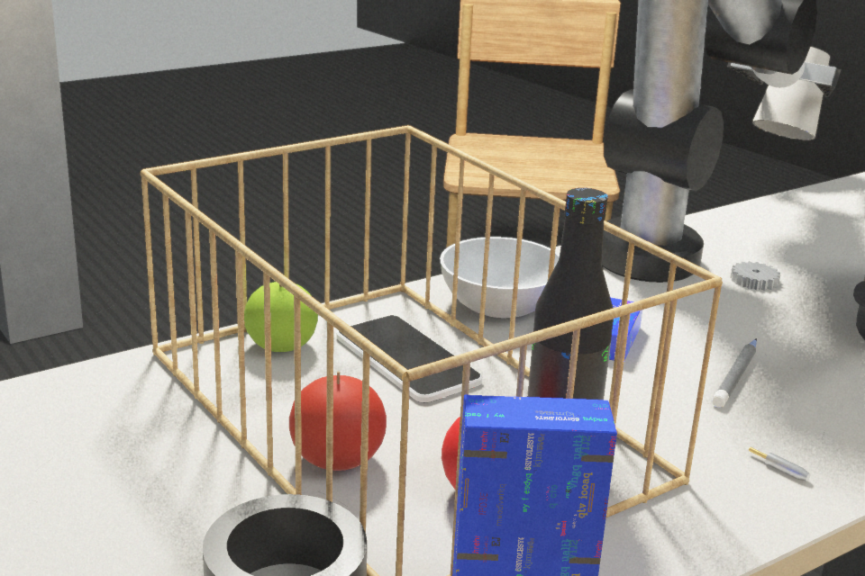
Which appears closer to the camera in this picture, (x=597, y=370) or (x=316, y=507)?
(x=316, y=507)

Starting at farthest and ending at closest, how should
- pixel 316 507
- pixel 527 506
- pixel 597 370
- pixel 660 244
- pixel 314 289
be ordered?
pixel 314 289, pixel 660 244, pixel 597 370, pixel 316 507, pixel 527 506

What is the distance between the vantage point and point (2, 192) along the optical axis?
2.809 m

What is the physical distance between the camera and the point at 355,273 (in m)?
3.465

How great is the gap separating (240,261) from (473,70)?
16.132 ft

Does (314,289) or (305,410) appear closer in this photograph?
(305,410)

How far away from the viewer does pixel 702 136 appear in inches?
47.75

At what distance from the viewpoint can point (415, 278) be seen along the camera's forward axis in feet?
11.315

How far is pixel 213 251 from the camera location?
90.5 centimetres

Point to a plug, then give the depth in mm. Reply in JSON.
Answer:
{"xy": [783, 464], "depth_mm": 937}

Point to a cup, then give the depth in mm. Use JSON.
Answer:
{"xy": [793, 105], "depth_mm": 1547}

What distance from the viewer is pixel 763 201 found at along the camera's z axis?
151.5cm

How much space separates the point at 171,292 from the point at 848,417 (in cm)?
60.5

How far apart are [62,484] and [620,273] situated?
0.647 metres

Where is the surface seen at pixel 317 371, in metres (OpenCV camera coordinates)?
(-0.105, 0.076, 1.059)

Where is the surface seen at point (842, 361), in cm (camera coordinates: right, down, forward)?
(39.7, 7.1, 112.1)

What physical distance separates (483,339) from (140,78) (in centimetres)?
449.7

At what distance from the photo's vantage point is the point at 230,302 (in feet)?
10.658

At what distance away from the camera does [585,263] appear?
33.51 inches
